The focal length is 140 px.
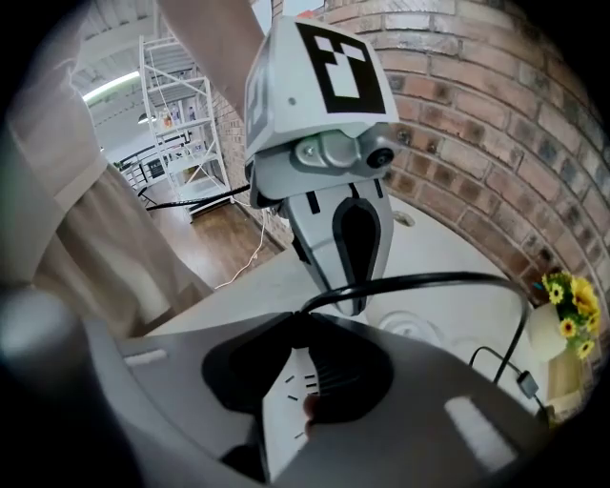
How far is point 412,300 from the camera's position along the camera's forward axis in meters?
0.16

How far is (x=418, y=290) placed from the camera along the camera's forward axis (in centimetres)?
16.8

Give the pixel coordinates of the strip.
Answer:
(293,397)

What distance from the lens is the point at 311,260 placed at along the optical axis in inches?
4.30

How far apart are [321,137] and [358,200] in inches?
2.26

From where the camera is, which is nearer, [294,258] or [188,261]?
[294,258]

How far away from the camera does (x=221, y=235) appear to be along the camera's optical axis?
129.6cm

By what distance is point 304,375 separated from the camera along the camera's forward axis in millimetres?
105

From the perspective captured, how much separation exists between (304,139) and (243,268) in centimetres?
113.0

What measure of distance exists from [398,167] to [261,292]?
41.8cm

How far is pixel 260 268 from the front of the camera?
18.7cm

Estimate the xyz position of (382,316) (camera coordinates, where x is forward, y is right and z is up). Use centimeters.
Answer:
(14.6, 9.1, -8.8)

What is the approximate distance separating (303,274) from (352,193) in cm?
11.7

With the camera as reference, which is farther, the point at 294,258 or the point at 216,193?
the point at 216,193

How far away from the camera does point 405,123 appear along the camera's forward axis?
24.1 cm

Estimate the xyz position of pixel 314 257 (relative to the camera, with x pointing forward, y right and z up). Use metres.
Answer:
(0.106, 0.007, -0.012)

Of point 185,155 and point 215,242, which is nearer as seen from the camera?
point 215,242

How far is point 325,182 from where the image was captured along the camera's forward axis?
0.336 ft

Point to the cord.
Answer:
[429,281]
